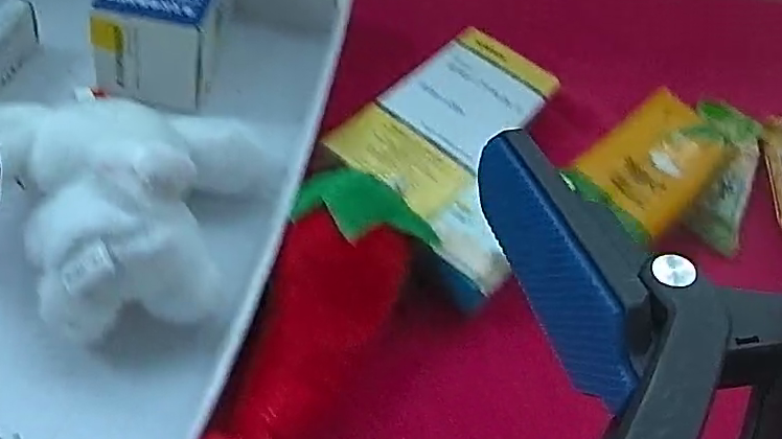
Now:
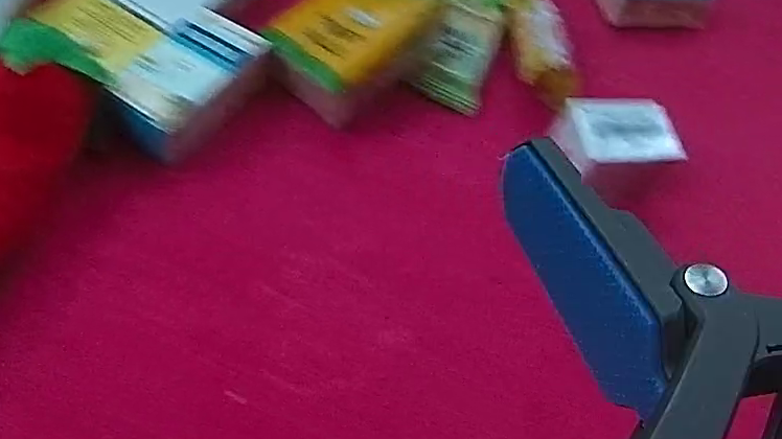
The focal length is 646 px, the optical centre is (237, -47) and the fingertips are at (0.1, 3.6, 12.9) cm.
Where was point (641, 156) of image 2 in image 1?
out of view
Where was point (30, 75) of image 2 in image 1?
[361, 242]
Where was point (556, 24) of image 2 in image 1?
out of view
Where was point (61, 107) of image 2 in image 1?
[385, 272]
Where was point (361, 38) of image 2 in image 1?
[663, 187]
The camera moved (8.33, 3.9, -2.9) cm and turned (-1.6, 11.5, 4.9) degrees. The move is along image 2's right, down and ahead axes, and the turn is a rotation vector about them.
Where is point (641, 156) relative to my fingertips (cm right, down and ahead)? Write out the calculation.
In image 1: out of view, so can't triangulate
Depth ≈ 21.6 cm
Right of the camera ≈ 16.4 cm
Down from the camera ≈ 8.3 cm
From the fingertips = (right, down, depth) - fingertips = (16.4, 8.3, 21.6) - (0.1, 3.6, 12.9) = (16.3, 4.7, 8.7) cm
Between the fingers? no
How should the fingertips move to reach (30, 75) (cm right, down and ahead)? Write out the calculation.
In image 1: (361, 242)
Lens distortion: too large to triangulate
Depth ≈ 22.2 cm
Right of the camera ≈ -7.5 cm
Down from the camera ≈ 4.4 cm
From the fingertips = (right, down, depth) - fingertips = (-7.5, 4.4, 22.2) - (0.1, 3.6, 12.9) = (-7.6, 0.8, 9.3) cm
Between the fingers? no
